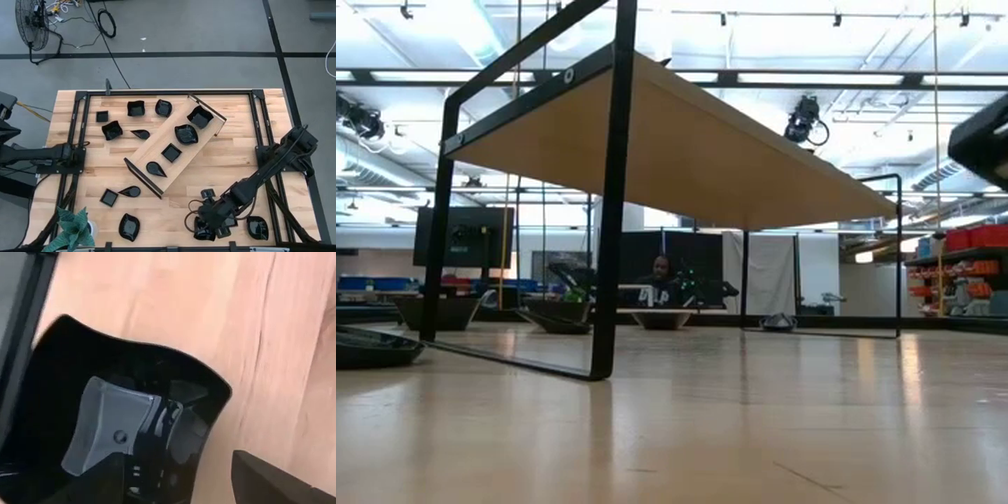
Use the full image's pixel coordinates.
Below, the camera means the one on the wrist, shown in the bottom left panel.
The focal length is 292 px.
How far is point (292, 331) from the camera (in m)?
0.143
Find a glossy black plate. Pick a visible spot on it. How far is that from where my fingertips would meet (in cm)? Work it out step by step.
Where the fingertips would meet: at (180, 463), depth ≈ 10.9 cm
Glossy black plate: at (128, 430), depth ≈ 14.9 cm
Ahead = object depth - fingertip depth = 14.9 - 10.9 = 4.0 cm
Right of the fingertips ≈ -2.3 cm
Down from the fingertips ≈ -1.0 cm
Total distance = √(ahead² + right² + down²) = √(4.0² + (-2.3)² + (-1.0)²) = 4.7 cm
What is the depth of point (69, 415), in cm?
15.1
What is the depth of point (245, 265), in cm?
15.0
